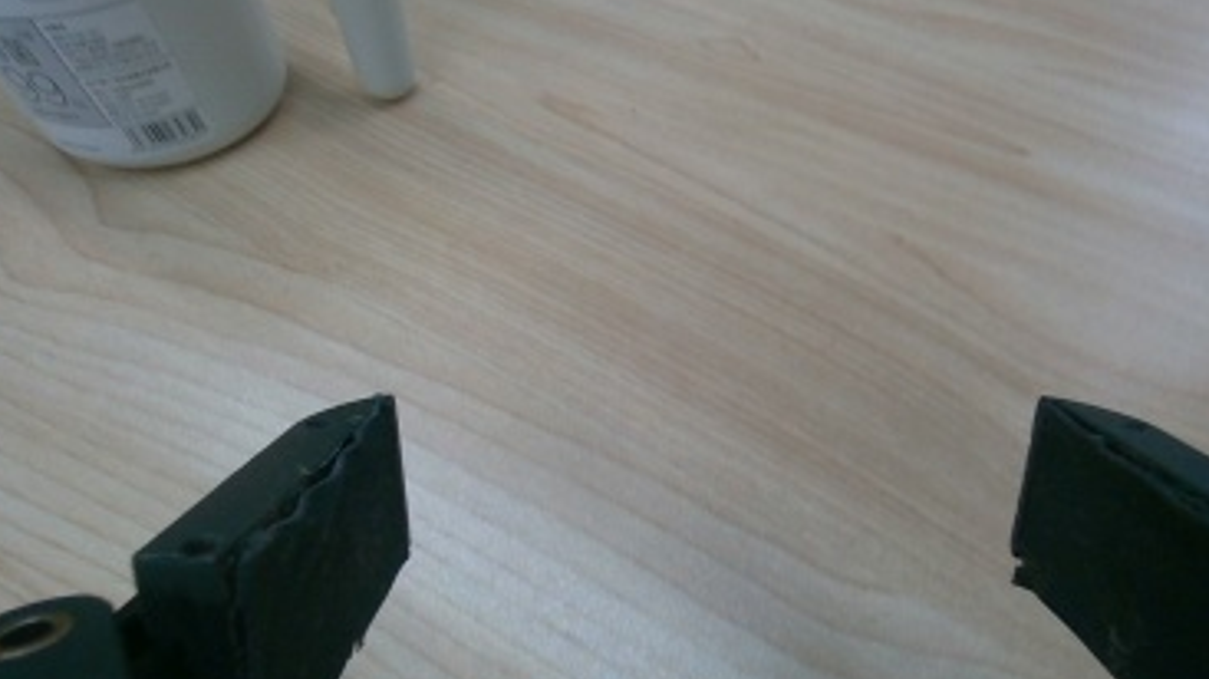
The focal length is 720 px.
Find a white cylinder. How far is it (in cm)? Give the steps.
Pixel: (370, 41)
Edges: (346, 47), (407, 35)
Size in pixels = sqrt((407 - 346)^2 + (47 - 35)^2) = 62 px
Real size ≈ 1.8 cm
Depth = focal length * real size / size in pixels = 720 * 1.8 / 62 = 20.9 cm
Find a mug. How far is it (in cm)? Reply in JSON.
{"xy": [126, 64], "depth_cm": 17.3}
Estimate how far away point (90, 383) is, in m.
0.165
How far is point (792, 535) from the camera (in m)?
0.153
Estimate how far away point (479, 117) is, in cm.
22.0
